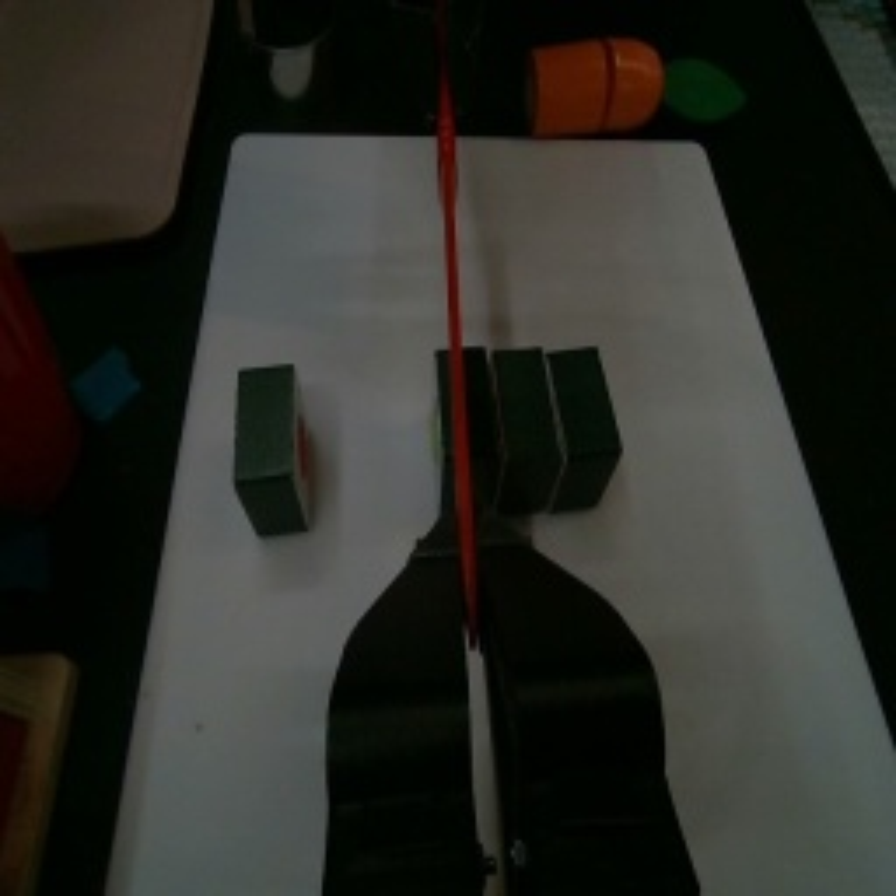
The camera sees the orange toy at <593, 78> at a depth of 0.30 m.
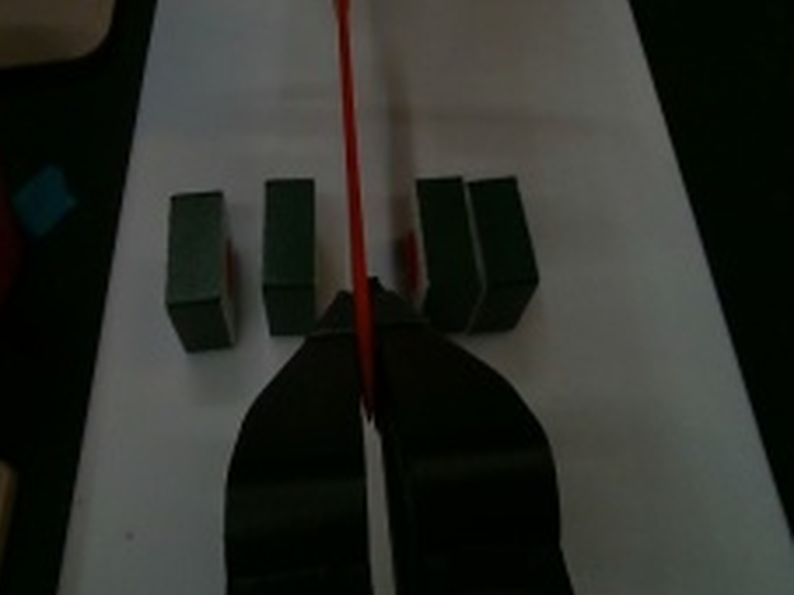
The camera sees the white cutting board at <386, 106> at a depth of 0.28 m.
